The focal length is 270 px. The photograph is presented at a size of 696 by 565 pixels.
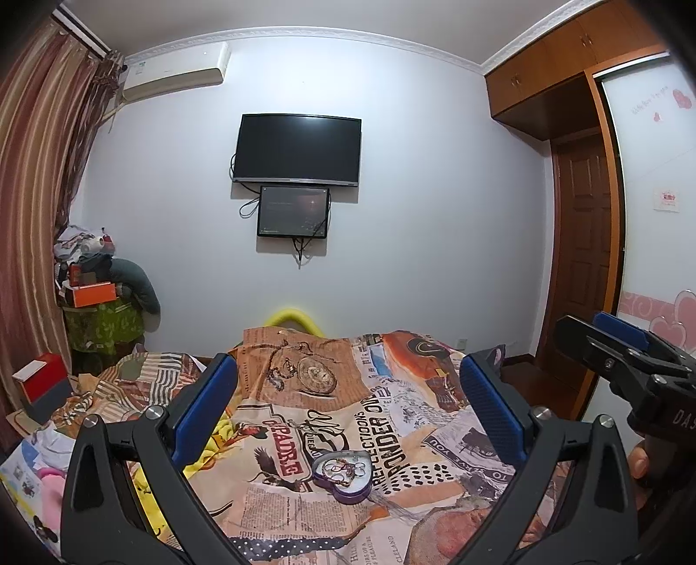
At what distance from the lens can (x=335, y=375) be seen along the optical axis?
79.9 cm

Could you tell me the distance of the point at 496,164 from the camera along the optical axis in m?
1.68

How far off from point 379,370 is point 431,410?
1.071 ft

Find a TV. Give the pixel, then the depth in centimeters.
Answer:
[298,150], 138.3 centimeters

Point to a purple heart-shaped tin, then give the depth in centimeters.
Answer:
(343, 476), 33.7 centimeters

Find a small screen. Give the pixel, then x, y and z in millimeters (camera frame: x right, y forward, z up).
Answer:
(292, 212), at (-312, 1432, 378)

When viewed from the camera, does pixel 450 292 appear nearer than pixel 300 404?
No

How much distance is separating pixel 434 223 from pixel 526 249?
35.84 inches

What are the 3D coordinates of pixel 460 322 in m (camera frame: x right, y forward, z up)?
(0.812, 1.808, -0.309)

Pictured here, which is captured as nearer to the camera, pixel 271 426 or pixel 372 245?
pixel 271 426

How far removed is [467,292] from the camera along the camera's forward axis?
1.78m

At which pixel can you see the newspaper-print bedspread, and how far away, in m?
(391, 417), 0.525 m

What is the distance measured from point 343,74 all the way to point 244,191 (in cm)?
103.2

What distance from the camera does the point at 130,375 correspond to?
75.6 centimetres

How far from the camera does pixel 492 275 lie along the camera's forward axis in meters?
1.80

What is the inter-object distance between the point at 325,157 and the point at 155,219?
115.3cm

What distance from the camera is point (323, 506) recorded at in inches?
11.43

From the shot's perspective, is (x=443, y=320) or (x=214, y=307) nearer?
(x=214, y=307)

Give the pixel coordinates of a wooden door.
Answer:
(583,270)

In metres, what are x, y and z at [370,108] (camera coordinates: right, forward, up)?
(0.144, 1.476, 1.121)

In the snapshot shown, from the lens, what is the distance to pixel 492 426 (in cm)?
8.2

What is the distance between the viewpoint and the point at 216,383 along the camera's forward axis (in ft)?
0.31
